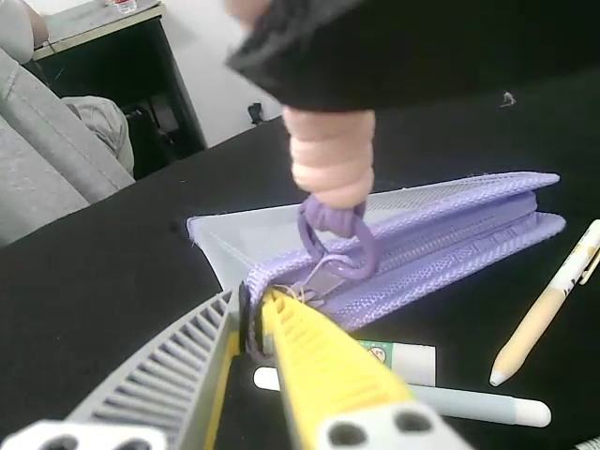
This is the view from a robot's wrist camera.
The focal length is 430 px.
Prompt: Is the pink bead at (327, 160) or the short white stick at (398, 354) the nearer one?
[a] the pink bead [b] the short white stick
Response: a

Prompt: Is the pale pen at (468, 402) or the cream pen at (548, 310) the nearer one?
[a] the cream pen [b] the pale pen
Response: b

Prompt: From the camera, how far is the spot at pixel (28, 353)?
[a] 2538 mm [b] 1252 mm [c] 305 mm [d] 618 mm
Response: c

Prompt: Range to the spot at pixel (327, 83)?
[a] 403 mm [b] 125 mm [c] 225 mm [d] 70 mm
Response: d

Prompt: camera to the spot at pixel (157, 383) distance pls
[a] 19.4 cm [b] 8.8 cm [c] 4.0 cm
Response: b

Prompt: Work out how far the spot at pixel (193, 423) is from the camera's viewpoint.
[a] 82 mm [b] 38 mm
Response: a

